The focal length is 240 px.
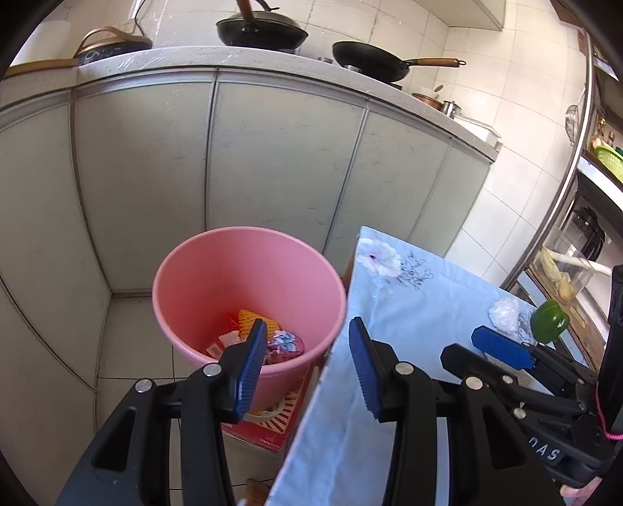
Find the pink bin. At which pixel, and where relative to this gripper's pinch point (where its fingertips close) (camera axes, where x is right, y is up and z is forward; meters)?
(249,280), offset (-0.099, 0.007, 0.255)

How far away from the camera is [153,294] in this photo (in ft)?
0.685

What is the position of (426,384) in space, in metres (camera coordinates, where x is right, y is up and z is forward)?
(0.039, -0.040, 0.066)

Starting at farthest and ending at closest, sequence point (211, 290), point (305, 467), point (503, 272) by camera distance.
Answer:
point (503, 272) → point (211, 290) → point (305, 467)

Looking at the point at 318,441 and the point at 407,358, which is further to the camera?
the point at 407,358

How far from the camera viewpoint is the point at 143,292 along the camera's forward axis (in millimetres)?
682

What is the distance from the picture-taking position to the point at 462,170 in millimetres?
800

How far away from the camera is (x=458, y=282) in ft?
1.218

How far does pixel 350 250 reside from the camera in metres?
0.885

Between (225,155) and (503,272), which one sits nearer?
(225,155)

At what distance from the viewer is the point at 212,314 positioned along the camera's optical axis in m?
0.371

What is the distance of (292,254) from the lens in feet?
1.140

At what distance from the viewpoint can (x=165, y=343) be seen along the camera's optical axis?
61.8cm

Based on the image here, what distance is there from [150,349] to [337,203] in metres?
0.742

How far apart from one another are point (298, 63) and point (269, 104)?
0.123 metres

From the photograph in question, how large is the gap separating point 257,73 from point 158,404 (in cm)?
58.8

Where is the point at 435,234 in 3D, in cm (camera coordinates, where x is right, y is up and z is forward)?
(59.3, 13.7, 101.9)

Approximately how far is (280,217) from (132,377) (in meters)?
0.663
